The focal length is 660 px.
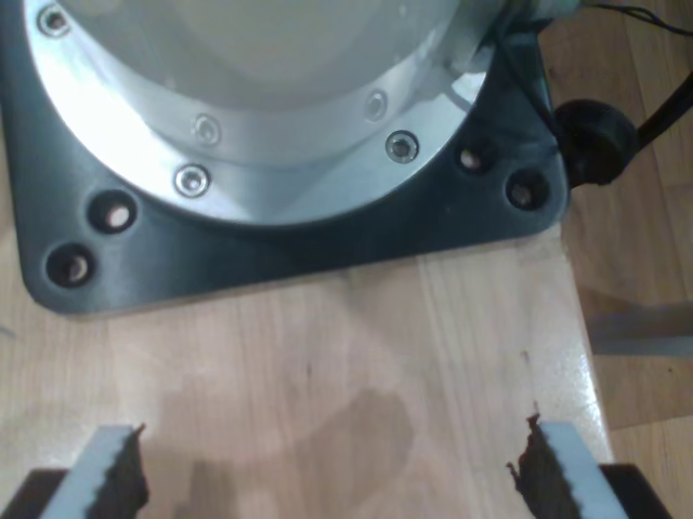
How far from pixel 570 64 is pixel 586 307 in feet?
1.207

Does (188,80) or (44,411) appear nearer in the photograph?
(188,80)

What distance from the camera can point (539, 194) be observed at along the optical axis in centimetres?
18.7

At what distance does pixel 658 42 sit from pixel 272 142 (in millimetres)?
1073

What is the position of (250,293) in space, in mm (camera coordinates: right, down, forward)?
(-27, 8, 180)

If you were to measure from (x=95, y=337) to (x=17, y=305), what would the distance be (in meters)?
0.022

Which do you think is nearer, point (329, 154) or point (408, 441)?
point (329, 154)

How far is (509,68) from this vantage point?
6.19 inches

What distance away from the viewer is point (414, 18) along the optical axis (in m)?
0.083

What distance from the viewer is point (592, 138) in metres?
0.185

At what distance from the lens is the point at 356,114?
0.108m

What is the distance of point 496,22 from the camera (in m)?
0.109

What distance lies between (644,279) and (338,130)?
941mm

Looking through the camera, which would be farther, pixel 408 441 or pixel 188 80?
pixel 408 441

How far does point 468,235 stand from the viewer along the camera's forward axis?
183mm

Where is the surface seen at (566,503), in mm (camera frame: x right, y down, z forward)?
(35, 38, 105)

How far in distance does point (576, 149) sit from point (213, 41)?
133mm

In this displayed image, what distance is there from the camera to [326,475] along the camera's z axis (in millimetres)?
177

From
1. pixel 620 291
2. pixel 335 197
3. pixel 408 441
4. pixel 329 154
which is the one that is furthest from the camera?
pixel 620 291

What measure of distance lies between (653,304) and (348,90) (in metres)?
0.959

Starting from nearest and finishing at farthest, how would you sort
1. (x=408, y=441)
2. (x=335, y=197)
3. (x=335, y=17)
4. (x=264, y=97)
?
1. (x=335, y=17)
2. (x=264, y=97)
3. (x=335, y=197)
4. (x=408, y=441)

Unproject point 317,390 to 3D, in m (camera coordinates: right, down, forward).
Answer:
(-0.008, 0.034, 0.179)

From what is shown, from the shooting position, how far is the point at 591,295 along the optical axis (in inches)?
37.12
